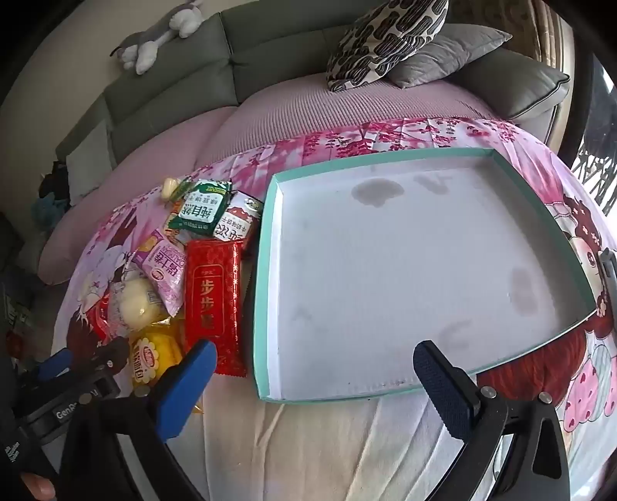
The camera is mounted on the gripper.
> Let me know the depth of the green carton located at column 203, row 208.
I'd estimate 8.8 inches.
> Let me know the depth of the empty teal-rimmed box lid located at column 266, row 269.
I'd estimate 7.8 inches.
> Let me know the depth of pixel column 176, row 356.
I'd estimate 6.8 inches.
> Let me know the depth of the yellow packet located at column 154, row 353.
I'd estimate 6.2 inches.
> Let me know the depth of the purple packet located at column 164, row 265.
I'd estimate 7.8 inches.
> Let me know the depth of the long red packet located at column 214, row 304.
I'd estimate 7.2 inches.
